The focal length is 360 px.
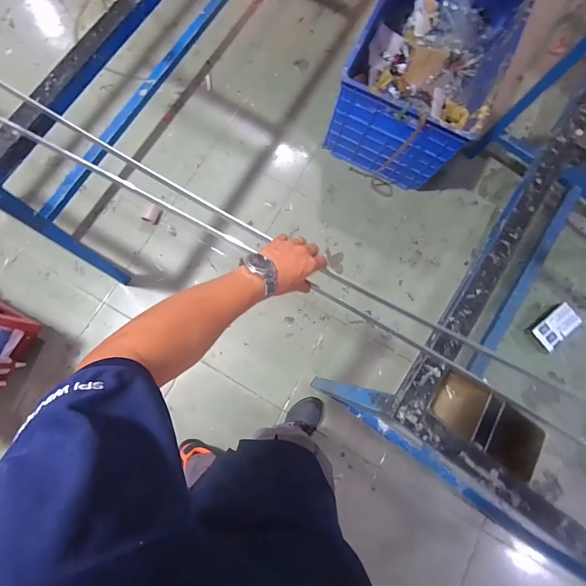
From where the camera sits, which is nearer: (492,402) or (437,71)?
(492,402)

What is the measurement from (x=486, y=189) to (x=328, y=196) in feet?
2.332

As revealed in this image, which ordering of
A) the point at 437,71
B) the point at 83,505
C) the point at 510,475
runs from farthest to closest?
the point at 437,71 → the point at 510,475 → the point at 83,505

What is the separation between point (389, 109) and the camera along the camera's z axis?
1.229 m

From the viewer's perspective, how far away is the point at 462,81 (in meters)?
1.561

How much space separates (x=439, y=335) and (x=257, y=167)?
1194 mm

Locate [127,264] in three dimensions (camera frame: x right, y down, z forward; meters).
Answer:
(-0.678, -0.119, 1.412)

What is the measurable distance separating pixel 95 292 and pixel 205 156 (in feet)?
2.435

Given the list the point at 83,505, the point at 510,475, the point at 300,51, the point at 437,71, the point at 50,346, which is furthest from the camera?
the point at 300,51

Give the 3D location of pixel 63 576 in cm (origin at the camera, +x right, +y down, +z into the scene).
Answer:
(-8.0, 9.8, 12.3)

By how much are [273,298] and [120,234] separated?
690 millimetres

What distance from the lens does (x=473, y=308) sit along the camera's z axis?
0.652 m

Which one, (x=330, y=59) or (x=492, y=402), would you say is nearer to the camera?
(x=492, y=402)

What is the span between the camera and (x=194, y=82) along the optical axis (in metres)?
1.616

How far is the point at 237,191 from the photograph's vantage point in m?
1.524

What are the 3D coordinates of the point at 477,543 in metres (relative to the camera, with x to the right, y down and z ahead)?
(0.661, 0.901, 1.394)

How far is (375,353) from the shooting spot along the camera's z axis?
4.772 ft

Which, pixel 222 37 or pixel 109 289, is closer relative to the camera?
pixel 109 289

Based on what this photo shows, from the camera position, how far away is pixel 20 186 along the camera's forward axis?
1417 mm

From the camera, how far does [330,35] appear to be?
1.708m

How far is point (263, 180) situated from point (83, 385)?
1.400 meters

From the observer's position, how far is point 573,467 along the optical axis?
1429 mm

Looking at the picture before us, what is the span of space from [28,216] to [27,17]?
64.27 inches
